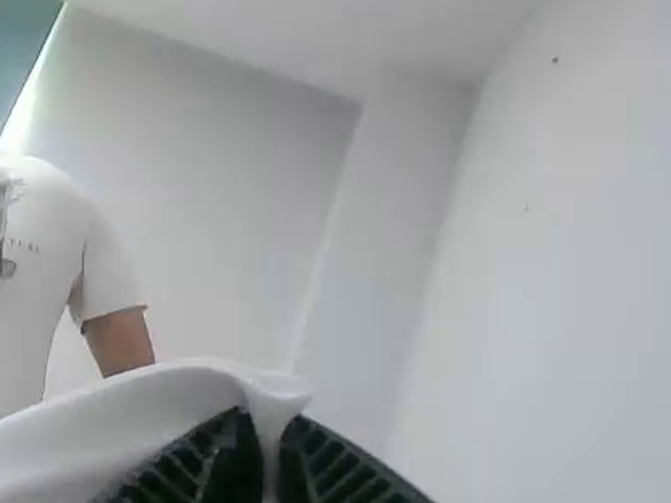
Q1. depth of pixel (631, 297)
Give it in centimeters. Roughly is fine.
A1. 73 centimeters from the camera.

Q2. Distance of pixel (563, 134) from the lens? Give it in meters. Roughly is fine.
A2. It's about 1.03 meters away.

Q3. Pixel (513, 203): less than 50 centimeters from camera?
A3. No

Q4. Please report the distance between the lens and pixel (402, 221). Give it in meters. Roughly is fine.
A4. The depth is 1.47 meters.

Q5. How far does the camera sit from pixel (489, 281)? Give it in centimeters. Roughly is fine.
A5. I'd estimate 110 centimeters.

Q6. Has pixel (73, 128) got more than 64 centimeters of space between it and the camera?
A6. Yes

